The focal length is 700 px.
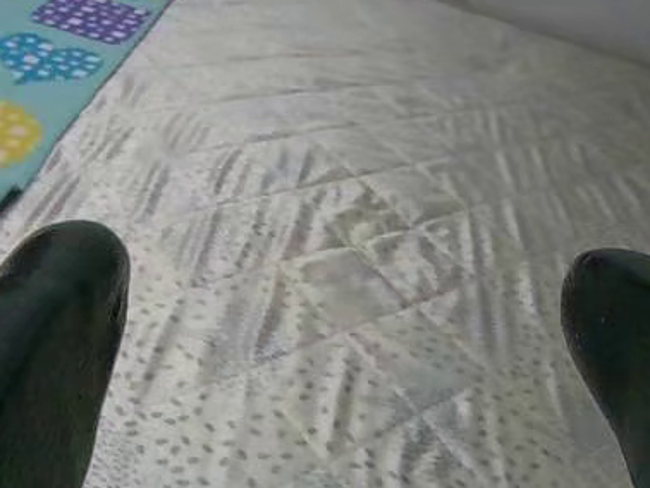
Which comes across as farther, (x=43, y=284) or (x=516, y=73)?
(x=516, y=73)

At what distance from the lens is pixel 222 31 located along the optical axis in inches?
41.20

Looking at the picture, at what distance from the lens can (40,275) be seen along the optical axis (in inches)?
3.12

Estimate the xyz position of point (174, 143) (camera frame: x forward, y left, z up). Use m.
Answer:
(0.779, 0.168, 0.112)

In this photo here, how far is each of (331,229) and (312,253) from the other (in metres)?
0.050

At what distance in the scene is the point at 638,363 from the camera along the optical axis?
0.281ft

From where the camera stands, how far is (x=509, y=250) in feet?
2.628

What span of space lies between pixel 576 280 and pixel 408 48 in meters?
1.161

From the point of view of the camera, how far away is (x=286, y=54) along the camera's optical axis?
1050 mm

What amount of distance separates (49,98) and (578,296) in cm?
77.4

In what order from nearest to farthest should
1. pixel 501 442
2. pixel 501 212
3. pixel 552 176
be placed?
pixel 501 442, pixel 501 212, pixel 552 176

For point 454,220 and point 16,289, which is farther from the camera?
point 454,220

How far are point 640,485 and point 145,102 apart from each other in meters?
0.811

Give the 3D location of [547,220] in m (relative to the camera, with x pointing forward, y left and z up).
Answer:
(0.880, -0.278, 0.029)

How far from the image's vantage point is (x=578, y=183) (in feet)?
3.246

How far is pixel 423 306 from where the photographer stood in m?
0.681

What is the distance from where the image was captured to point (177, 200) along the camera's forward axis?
70.1cm

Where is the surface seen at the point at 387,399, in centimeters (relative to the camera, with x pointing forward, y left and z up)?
(57.6, -5.1, -12.7)

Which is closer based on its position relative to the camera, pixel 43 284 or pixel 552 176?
pixel 43 284

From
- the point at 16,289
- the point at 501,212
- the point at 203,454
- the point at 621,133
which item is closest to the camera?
the point at 16,289

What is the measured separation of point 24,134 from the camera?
0.711 m

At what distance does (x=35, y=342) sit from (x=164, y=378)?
482 mm

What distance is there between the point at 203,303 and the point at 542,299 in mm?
361
